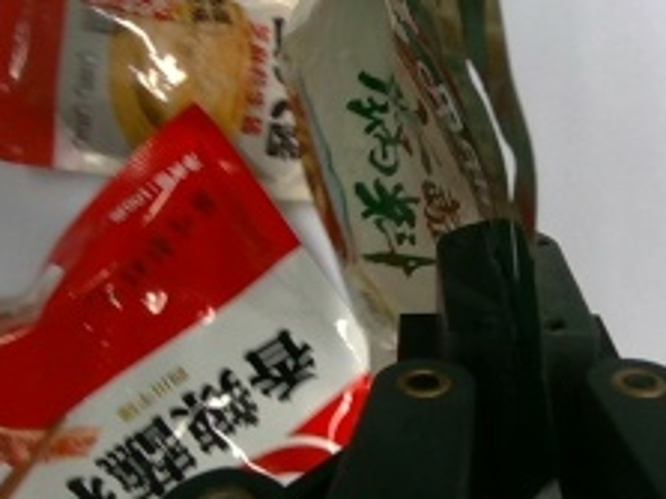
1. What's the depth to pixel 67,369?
approximately 23.1 centimeters
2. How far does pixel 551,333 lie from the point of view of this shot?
approximately 7.8 centimeters
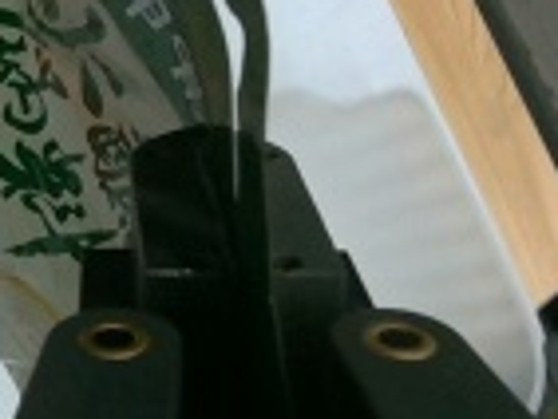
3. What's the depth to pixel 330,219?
approximately 38.1 centimeters
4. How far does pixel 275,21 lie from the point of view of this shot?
approximately 41.3 centimeters
